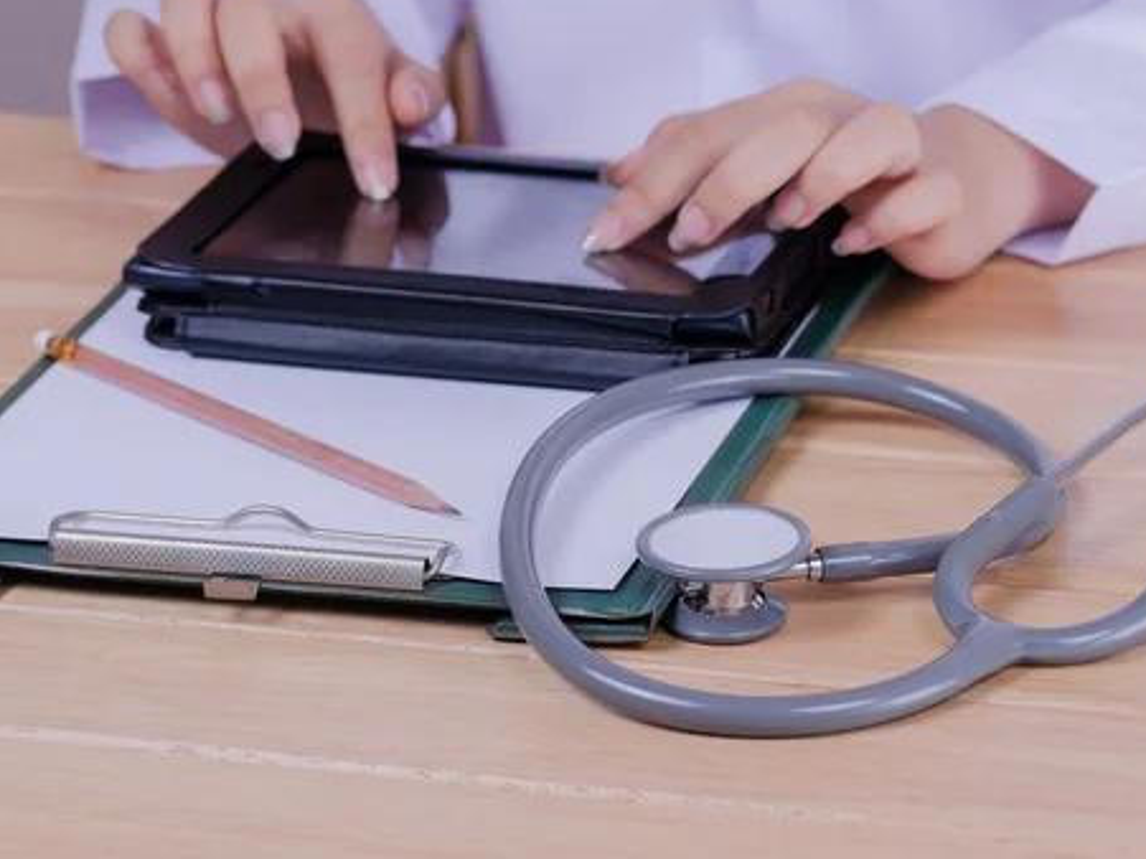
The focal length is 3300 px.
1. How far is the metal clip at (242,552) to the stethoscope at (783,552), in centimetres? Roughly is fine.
15 cm
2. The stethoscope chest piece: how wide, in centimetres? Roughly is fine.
4 cm
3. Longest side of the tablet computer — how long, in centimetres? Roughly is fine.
22 cm
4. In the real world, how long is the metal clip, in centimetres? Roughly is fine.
11 cm
